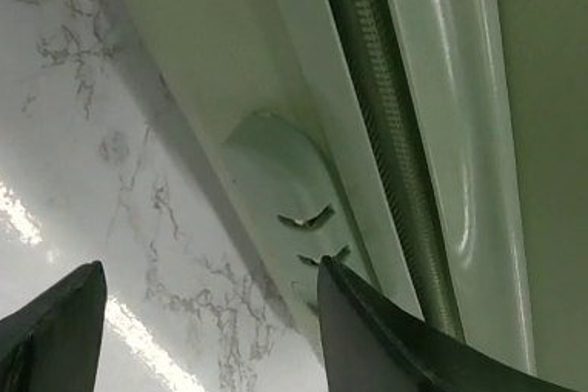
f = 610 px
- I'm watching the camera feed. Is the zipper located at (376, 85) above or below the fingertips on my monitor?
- The zipper located at (376, 85) appears above the fingertips in the frame.
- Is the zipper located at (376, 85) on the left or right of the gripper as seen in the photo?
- Right, that's it.
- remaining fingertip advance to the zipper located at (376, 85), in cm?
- Close to 1.3 cm.
